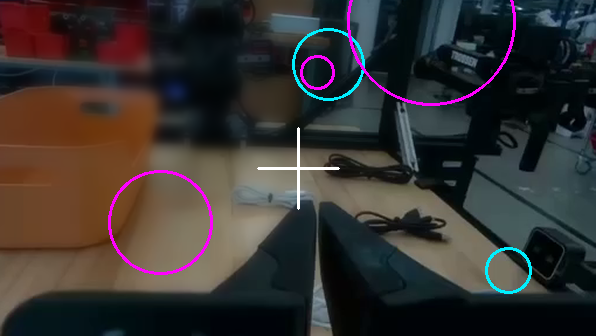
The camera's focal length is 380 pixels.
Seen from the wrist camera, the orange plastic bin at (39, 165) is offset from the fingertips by 9.5 inches to the left.
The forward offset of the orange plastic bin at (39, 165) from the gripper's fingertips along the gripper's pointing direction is 8.9 inches.
